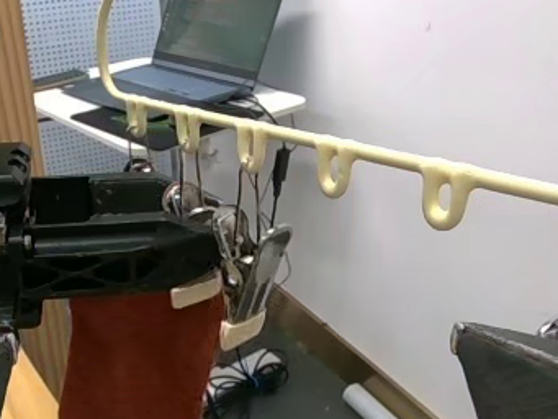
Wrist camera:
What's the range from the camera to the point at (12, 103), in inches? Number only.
19.7

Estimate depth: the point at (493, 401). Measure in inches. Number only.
3.9

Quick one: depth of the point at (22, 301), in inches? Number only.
7.9

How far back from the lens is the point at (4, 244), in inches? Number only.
7.5

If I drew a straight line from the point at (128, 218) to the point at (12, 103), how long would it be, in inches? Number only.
13.8

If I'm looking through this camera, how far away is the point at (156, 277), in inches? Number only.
8.0

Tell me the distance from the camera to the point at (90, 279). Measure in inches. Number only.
7.8

